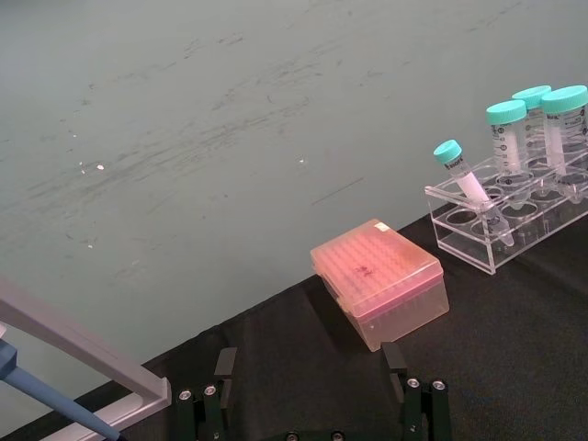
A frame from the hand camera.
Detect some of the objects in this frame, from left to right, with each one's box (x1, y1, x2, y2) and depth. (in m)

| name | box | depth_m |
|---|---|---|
| white plastic stand | [0, 277, 171, 441] | 0.324 |
| pink pipette tip box | [311, 220, 449, 351] | 0.291 |

